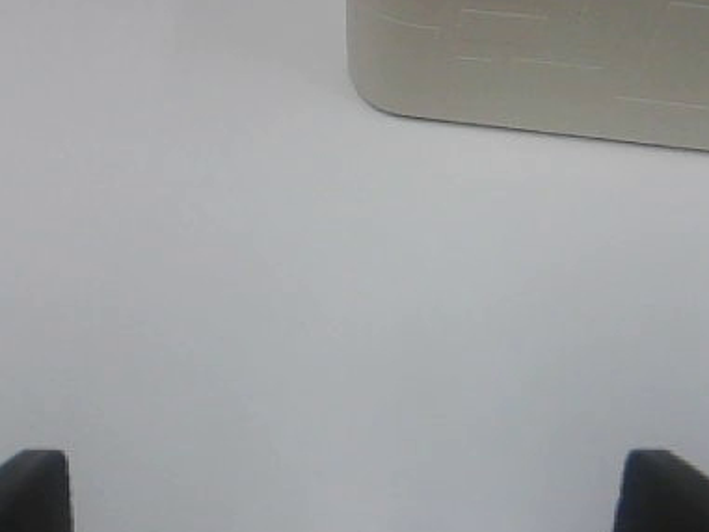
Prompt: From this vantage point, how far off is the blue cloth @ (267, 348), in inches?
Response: not in this picture

